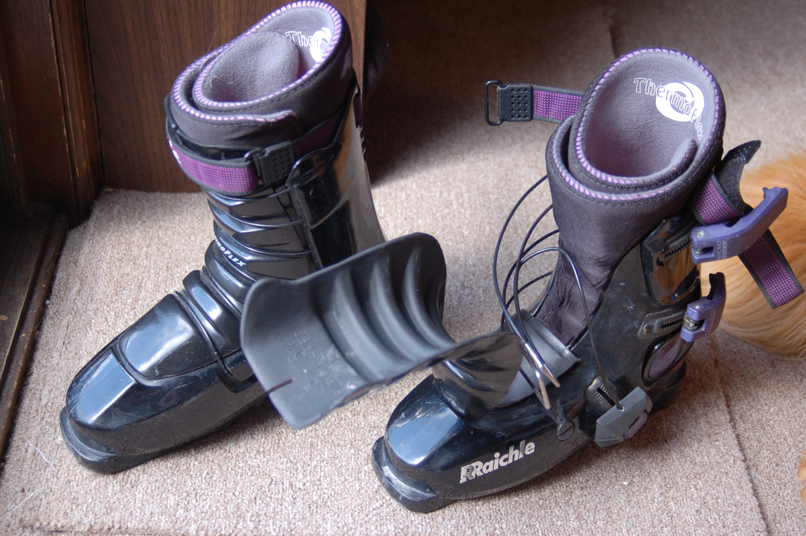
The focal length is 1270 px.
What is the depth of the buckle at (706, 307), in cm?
101.5
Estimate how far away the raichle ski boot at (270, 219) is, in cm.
95.5
